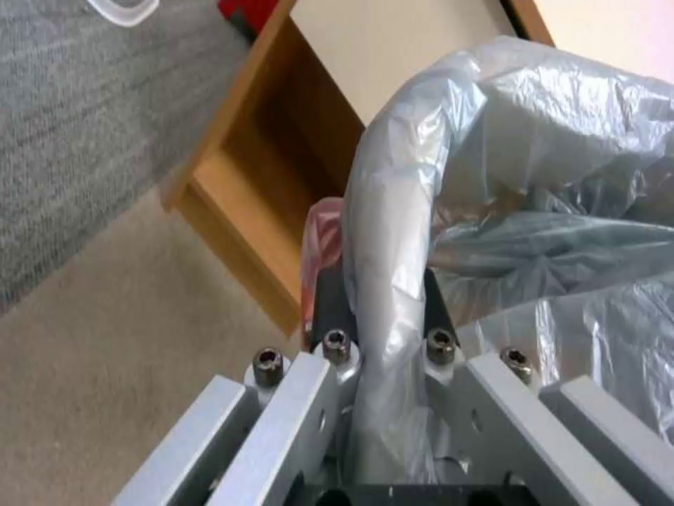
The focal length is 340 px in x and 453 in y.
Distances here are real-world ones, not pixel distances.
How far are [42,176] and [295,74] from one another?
41.2cm

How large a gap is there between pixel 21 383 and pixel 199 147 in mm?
246

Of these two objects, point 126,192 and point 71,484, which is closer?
point 71,484

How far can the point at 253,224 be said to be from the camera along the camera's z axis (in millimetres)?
492

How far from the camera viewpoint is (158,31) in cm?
60.6

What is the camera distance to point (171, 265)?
44.6 centimetres

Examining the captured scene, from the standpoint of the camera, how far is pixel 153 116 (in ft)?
1.716

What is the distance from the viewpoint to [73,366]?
33.0 centimetres

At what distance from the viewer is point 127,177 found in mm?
450

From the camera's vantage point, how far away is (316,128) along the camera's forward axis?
2.257 ft

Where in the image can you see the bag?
(534, 176)

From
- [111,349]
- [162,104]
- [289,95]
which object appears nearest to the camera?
[111,349]

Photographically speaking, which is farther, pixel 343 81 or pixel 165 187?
pixel 165 187

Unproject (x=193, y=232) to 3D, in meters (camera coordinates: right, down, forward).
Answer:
(-0.202, -0.023, 0.488)

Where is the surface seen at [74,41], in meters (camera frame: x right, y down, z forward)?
(-0.361, -0.220, 0.472)

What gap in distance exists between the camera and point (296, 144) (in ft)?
2.185

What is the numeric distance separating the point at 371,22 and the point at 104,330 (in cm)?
35.6

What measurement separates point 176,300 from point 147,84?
0.284 metres
